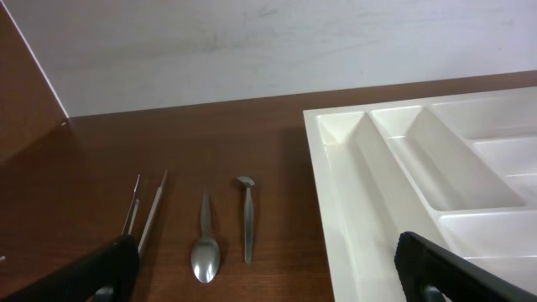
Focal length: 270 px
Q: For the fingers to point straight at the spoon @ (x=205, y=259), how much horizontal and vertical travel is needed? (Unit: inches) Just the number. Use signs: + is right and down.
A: [-2.4, +5.3]
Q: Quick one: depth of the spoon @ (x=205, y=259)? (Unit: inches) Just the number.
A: 10.2
